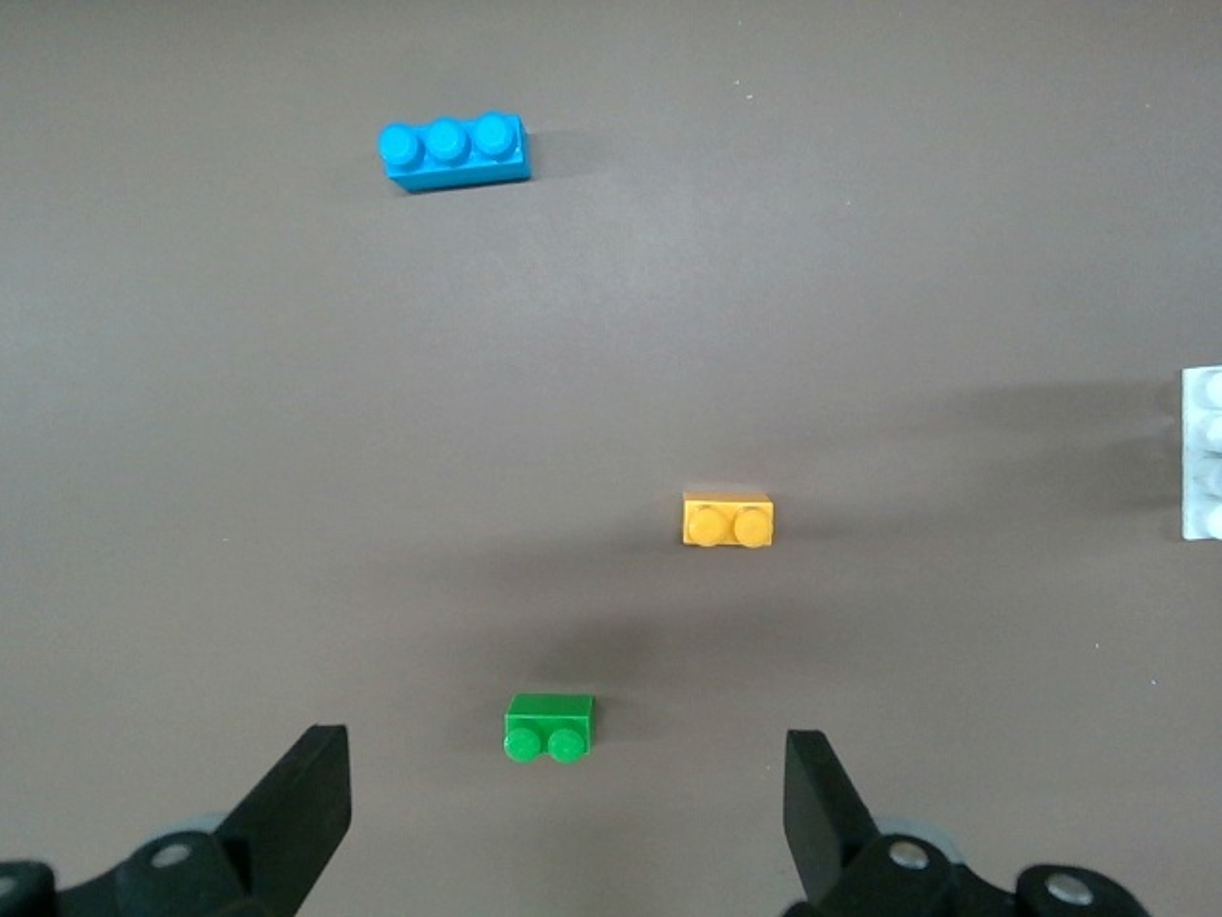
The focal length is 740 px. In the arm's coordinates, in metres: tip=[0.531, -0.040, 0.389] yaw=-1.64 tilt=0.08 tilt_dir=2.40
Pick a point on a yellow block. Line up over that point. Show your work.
Yellow block: at (715, 516)
Spot straight below the gripper: (631, 468)
Gap right in the image ≈ 0.058 m
Gap up in the image ≈ -0.027 m
Image right, in the arm's axes = (cos(yaw), sin(yaw)) = (cos(-1.64), sin(-1.64)) = (-0.069, -0.998)
Image up, in the arm's axes = (-sin(yaw), cos(yaw)) = (0.998, -0.069)
Move = gap right * image right + gap up * image up = 0.058 * (-0.069, -0.998) + (-0.027) * (0.998, -0.069) = (-0.031, -0.056) m
Goal = tip + move = (0.531, -0.040) + (-0.031, -0.056) = (0.500, -0.096) m
Length of the move = sqrt((-0.031)^2 + (-0.056)^2) = 0.064 m
Lined up before moving (within 0.02 m)? 0.064 >= 0.02, so no
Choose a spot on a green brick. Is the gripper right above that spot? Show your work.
Green brick: at (554, 725)
Spot straight below the gripper: (631, 468)
Gap right in the image ≈ -0.058 m
Gap up in the image ≈ -0.183 m
Image right, in the arm's axes = (cos(yaw), sin(yaw)) = (cos(-1.64), sin(-1.64)) = (-0.069, -0.998)
Image up, in the arm's axes = (-sin(yaw), cos(yaw)) = (0.998, -0.069)
Move = gap right * image right + gap up * image up = -0.058 * (-0.069, -0.998) + (-0.183) * (0.998, -0.069) = (-0.179, 0.071) m
Goal = tip + move = (0.531, -0.040) + (-0.179, 0.071) = (0.352, 0.031) m
Length of the move = sqrt((-0.179)^2 + 0.071^2) = 0.193 m
Lined up (within 0.02 m)? 0.193 >= 0.02, so no
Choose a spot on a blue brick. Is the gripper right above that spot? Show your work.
Blue brick: at (443, 153)
Spot straight below the gripper: (631, 468)
Gap right in the image ≈ -0.117 m
Gap up in the image ≈ 0.217 m
Image right, in the arm's axes = (cos(yaw), sin(yaw)) = (cos(-1.64), sin(-1.64)) = (-0.069, -0.998)
Image up, in the arm's axes = (-sin(yaw), cos(yaw)) = (0.998, -0.069)
Move = gap right * image right + gap up * image up = -0.117 * (-0.069, -0.998) + 0.217 * (0.998, -0.069) = (0.225, 0.102) m
Goal = tip + move = (0.531, -0.040) + (0.225, 0.102) = (0.756, 0.062) m
Length of the move = sqrt(0.225^2 + 0.102^2) = 0.247 m
Lined up (within 0.02 m)? 0.247 >= 0.02, so no
